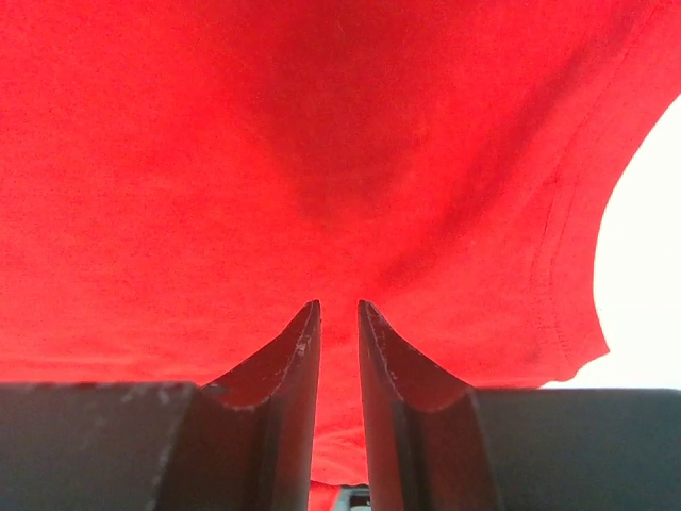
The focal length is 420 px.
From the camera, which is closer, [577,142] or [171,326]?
[577,142]

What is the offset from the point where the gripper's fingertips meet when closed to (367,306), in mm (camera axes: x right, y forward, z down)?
(10, -12, -3)

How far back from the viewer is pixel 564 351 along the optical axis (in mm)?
203

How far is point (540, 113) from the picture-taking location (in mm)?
124

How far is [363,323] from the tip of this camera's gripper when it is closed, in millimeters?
26

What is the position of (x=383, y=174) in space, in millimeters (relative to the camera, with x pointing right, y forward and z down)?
(14, 143, -30)

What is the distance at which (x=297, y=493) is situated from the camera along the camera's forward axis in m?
0.08

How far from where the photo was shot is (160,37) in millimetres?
118

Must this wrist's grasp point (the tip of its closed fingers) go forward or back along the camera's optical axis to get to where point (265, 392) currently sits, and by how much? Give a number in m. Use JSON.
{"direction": "back", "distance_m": 0.078}

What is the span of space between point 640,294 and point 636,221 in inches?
1.66

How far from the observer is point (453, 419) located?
0.127 feet

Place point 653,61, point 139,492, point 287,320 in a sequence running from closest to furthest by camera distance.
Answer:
1. point 139,492
2. point 653,61
3. point 287,320

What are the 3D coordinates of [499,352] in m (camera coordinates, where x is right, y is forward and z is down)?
(0.079, 0.208, 0.046)

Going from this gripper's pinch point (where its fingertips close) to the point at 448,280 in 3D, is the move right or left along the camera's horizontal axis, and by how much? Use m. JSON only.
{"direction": "right", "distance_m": 0.046}

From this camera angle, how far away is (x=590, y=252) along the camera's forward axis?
16.3cm

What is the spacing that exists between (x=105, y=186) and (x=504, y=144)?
0.470ft

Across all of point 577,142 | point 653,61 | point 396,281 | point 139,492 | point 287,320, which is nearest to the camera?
point 139,492

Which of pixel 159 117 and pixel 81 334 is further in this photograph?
pixel 81 334

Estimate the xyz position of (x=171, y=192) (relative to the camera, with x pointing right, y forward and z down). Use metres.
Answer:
(-0.064, 0.155, -0.026)

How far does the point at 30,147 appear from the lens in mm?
145

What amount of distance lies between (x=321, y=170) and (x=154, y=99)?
0.06 meters

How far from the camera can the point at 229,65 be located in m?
0.12

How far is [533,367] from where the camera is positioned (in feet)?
0.70

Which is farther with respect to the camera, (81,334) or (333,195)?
(81,334)

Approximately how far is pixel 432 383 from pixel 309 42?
0.10 metres

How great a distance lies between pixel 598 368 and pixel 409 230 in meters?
0.14

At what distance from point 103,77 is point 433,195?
0.371ft
